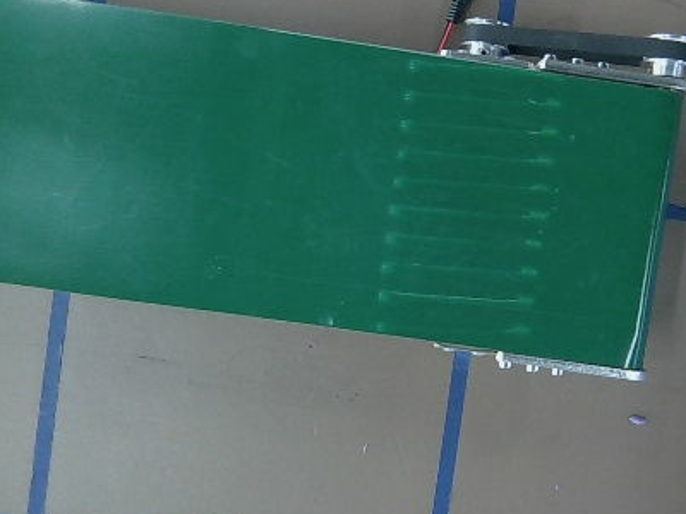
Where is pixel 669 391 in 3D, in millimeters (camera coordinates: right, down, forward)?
(202, 84, 478)

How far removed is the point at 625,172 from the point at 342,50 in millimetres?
160

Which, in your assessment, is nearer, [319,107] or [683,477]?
[319,107]

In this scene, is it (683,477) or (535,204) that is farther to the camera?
(683,477)

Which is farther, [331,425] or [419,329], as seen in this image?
[331,425]

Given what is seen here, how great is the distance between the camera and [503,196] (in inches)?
16.02

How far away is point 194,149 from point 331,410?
0.592ft

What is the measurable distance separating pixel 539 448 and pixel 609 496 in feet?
0.177

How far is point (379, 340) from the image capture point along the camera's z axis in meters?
0.485

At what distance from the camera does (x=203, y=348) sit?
49.1 cm

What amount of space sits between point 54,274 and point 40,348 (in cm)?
9.3

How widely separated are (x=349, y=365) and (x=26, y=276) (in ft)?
0.610

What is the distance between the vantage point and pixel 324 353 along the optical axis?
19.20 inches

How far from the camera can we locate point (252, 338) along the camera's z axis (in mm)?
489

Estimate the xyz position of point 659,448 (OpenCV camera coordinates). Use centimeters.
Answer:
(19.6, 11.9, 48.0)

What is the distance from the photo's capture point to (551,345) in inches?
16.18

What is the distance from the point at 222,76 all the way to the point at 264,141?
1.55 inches

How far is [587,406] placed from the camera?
0.481m

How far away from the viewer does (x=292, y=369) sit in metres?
0.489

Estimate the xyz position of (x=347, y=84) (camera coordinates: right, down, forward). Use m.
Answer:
(0.002, -0.089, 0.407)

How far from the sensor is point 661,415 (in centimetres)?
47.9
